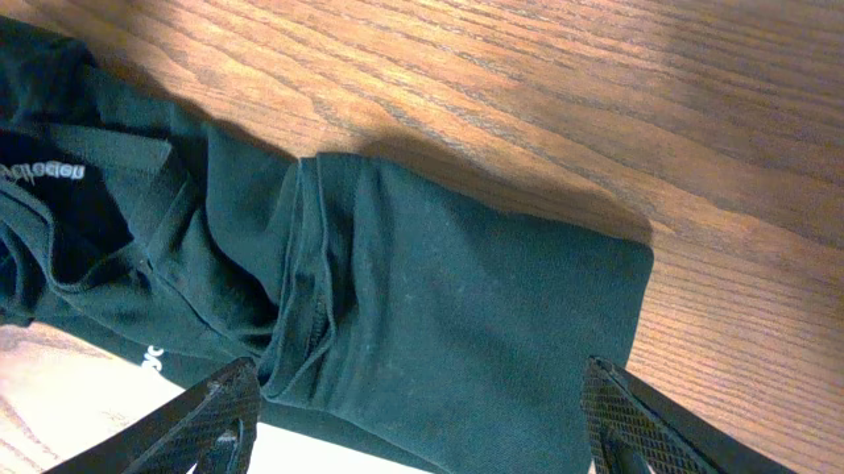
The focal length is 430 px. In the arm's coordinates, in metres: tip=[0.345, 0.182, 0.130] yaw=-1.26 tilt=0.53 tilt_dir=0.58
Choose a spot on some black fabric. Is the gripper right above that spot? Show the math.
Black fabric: pixel (420, 308)
Going straight down, the gripper lands at: (454, 328)
Gap right in the picture ~ -0.016 m
Gap up in the picture ~ 0.008 m
Picture right, in the arm's axes = (cos(yaw), sin(yaw)) = (cos(-1.26), sin(-1.26)) = (0.306, -0.952)
Picture up, in the arm's axes = (-sin(yaw), cos(yaw)) = (0.952, 0.306)
Move = gap right * picture right + gap up * picture up = -0.016 * (0.306, -0.952) + 0.008 * (0.952, 0.306) = (0.003, 0.018) m
New position = tip + move = (0.345, 0.182) + (0.003, 0.018) = (0.348, 0.200) m
Length of the move = sqrt(0.003**2 + 0.018**2) = 0.018 m
Lined up (within 0.02 m)? 0.018 < 0.02, so yes
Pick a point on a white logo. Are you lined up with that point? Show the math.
White logo: pixel (24, 171)
Going straight down, the gripper lands at: (454, 328)
Gap right in the picture ~ -0.234 m
Gap up in the picture ~ 0.078 m
Picture right, in the arm's axes = (cos(yaw), sin(yaw)) = (cos(-1.26), sin(-1.26)) = (0.306, -0.952)
Picture up, in the arm's axes = (-sin(yaw), cos(yaw)) = (0.952, 0.306)
Move = gap right * picture right + gap up * picture up = -0.234 * (0.306, -0.952) + 0.078 * (0.952, 0.306) = (0.003, 0.247) m
New position = tip + move = (0.345, 0.182) + (0.003, 0.247) = (0.348, 0.429) m
Length of the move = sqrt(0.003**2 + 0.247**2) = 0.247 m
Lined up (within 0.02 m)? 0.247 >= 0.02, so no
